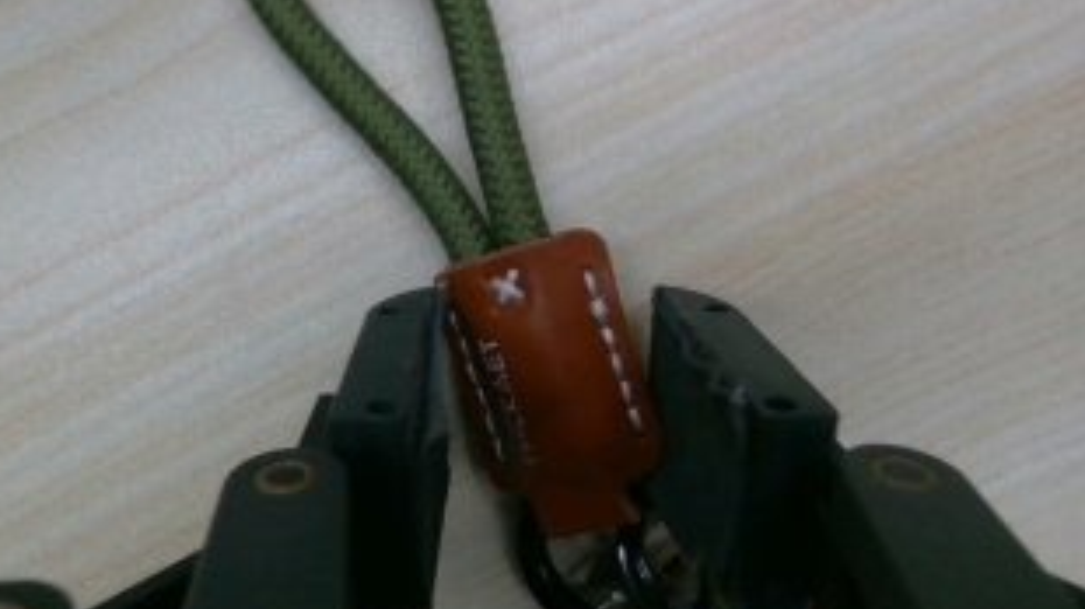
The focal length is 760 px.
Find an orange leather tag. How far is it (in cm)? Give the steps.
Position in the image: (554, 400)
Edges: (512, 251), (594, 530)
Apparent span = √((594 − 512)² + (530 − 251)²) = 291 px
Actual span ≈ 3.4 cm
Distance from the camera = focal length × actual span ÷ apparent span = 760 × 3.4 ÷ 291 = 8.9 cm
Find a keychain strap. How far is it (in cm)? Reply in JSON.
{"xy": [474, 236], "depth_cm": 10.3}
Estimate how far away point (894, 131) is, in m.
0.110
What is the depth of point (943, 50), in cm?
11.0
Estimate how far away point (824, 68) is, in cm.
11.0
